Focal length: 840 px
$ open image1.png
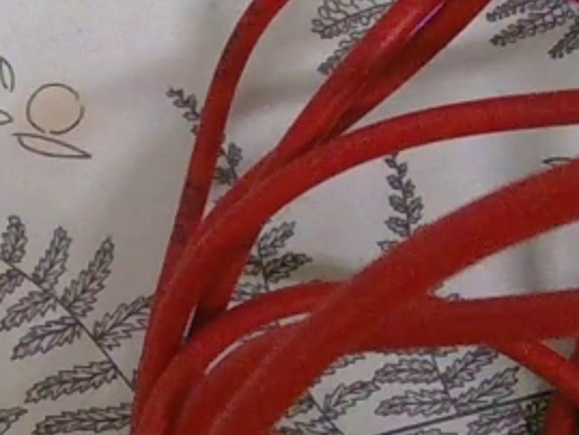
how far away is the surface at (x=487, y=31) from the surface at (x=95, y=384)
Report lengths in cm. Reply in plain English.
The distance from the surface at (x=95, y=384) to the surface at (x=487, y=31) is 6.7 cm.
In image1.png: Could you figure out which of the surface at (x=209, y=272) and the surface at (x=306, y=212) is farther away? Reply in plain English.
Between the surface at (x=209, y=272) and the surface at (x=306, y=212), the object deeper in the scene is the surface at (x=306, y=212).
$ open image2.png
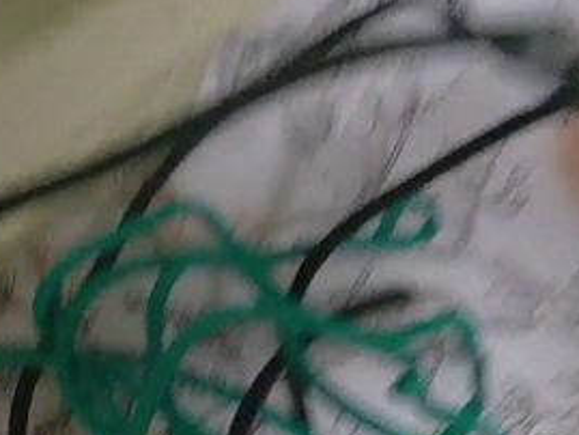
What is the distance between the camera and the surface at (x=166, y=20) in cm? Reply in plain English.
The depth of the surface at (x=166, y=20) is 8.7 cm.
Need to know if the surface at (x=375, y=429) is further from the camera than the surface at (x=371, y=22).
Nope.
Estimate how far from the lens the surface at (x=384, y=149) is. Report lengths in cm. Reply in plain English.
The distance between the lens and the surface at (x=384, y=149) is 18.3 cm.
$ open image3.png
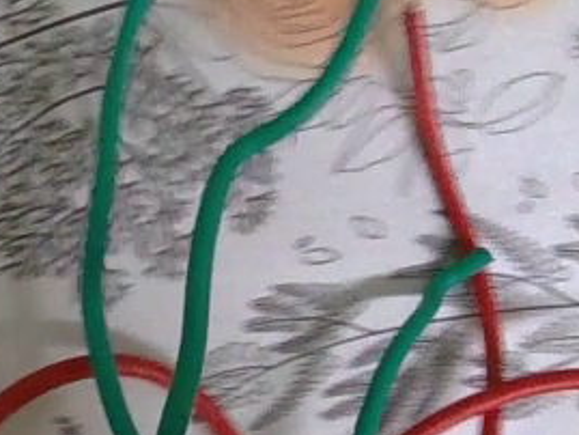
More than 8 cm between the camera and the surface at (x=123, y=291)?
Yep.
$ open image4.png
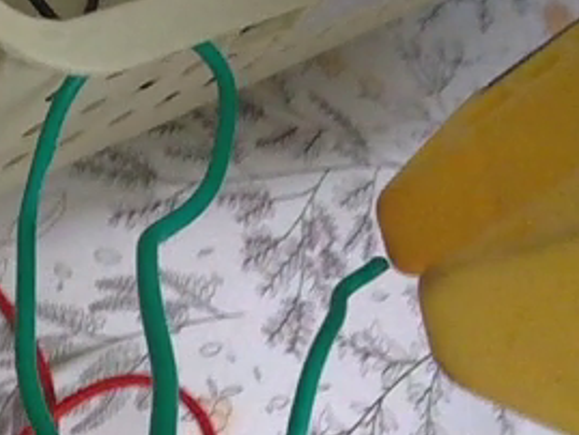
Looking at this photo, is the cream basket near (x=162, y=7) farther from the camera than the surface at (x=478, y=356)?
Yep.
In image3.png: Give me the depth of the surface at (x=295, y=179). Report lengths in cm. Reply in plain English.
The surface at (x=295, y=179) lies at roughly 13.6 cm from the camera.
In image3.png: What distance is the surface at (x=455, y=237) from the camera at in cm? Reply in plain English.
The camera depth at the surface at (x=455, y=237) is 14.9 cm.
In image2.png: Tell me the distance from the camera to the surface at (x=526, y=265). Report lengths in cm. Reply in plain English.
The camera depth at the surface at (x=526, y=265) is 18.2 cm.
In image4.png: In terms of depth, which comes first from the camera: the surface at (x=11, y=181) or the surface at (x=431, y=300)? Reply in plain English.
Measured from the camera, the closer of the surface at (x=11, y=181) and the surface at (x=431, y=300) is the surface at (x=431, y=300).
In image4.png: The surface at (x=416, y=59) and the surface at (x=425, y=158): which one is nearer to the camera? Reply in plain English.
From the camera's viewpoint, the closer of the surface at (x=416, y=59) and the surface at (x=425, y=158) is the surface at (x=425, y=158).
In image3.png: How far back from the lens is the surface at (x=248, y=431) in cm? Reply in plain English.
Seen from the camera, the surface at (x=248, y=431) lies at a depth of 12.9 cm.
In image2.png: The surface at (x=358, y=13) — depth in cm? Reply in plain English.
Seen from the camera, the surface at (x=358, y=13) lies at a depth of 19.0 cm.
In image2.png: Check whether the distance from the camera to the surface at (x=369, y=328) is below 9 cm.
Nope.
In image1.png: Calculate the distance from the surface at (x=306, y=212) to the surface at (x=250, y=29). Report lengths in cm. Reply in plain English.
The direct distance between the surface at (x=306, y=212) and the surface at (x=250, y=29) works out to 2.4 cm.
